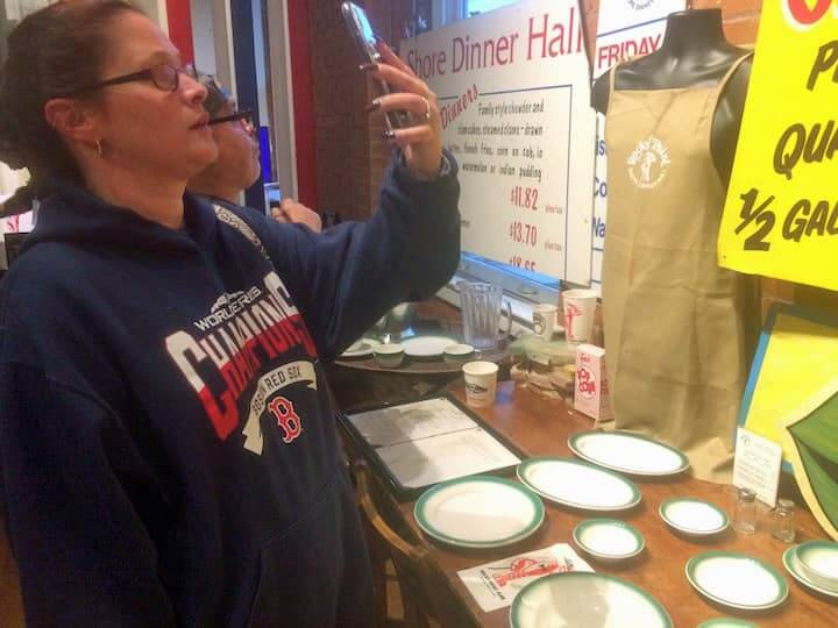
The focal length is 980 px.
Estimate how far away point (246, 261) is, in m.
1.723
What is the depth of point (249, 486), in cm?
151.7
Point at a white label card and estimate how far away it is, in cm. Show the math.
Location: (757, 465)
Edge pixels: (746, 429), (772, 507)
Apparent size = √((772 - 746)² + (507 - 429)²) = 82 px
Actual size ≈ 14.6 cm
Depth = focal length × actual size / apparent size = 980 × 14.6 / 82 = 174.5 cm
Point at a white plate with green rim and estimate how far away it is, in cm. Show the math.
Location: (478, 512)
Edge pixels: (413, 512), (544, 512)
Apparent size = 544 - 413 = 131 px
Actual size ≈ 23.7 cm
Depth = focal length × actual size / apparent size = 980 × 23.7 / 131 = 177.3 cm
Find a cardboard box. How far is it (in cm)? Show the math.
Location: (591, 383)
Edge pixels: (587, 344), (597, 421)
Apparent size = √((597 - 587)² + (421 - 344)²) = 78 px
Actual size ≈ 16.7 cm
Depth = focal length × actual size / apparent size = 980 × 16.7 / 78 = 209.8 cm
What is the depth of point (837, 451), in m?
1.638
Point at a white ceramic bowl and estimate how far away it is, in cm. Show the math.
Location: (609, 539)
Edge pixels: (573, 533), (645, 546)
Apparent size = √((645 - 573)² + (546 - 533)²) = 73 px
Actual size ≈ 12.5 cm
Depth = focal length × actual size / apparent size = 980 × 12.5 / 73 = 167.8 cm
